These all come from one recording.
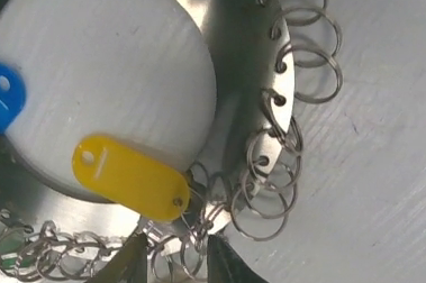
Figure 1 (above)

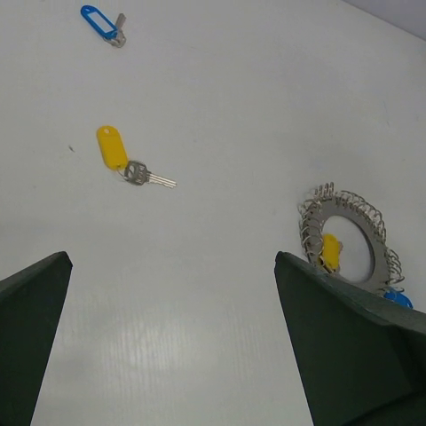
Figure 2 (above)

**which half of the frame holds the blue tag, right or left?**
left

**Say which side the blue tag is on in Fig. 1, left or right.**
left

